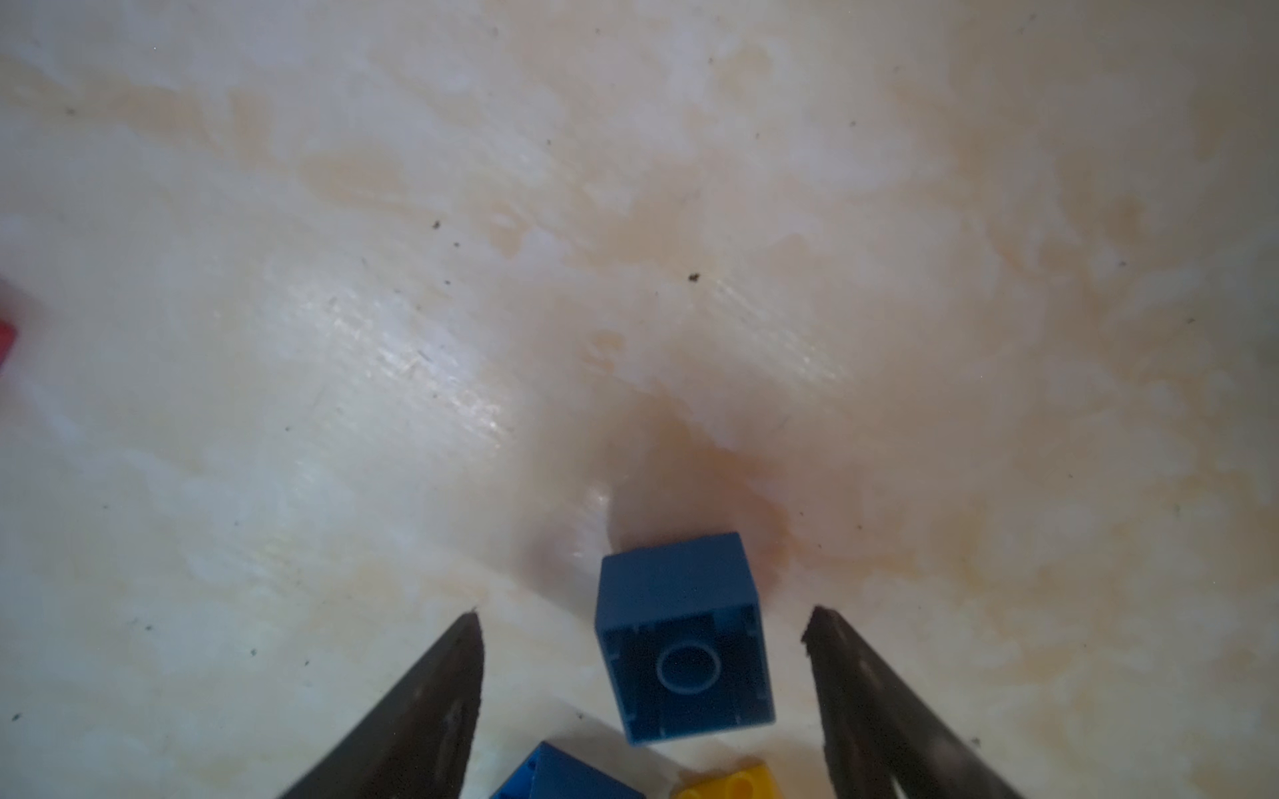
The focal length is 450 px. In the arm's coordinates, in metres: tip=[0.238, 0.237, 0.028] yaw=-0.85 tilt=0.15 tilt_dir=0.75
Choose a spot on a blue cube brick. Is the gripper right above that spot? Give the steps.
Blue cube brick: pixel (677, 606)
Where the gripper would land: (639, 636)
Offset right in the picture ~ 0.007 m
Offset up in the picture ~ 0.011 m
Picture right, in the arm's axes = (cos(yaw), sin(yaw)) = (cos(-0.85), sin(-0.85)) = (0.660, -0.751)
Picture up, in the arm's axes = (-sin(yaw), cos(yaw)) = (0.751, 0.660)
Move = offset right * picture right + offset up * picture up = 0.007 * (0.660, -0.751) + 0.011 * (0.751, 0.660) = (0.013, 0.002) m
Goal = tip + move = (0.238, 0.237) + (0.013, 0.002) = (0.251, 0.239) m
Length of the move = sqrt(0.013**2 + 0.002**2) = 0.013 m
Lined up (within 0.02 m)? 0.013 < 0.02, so yes
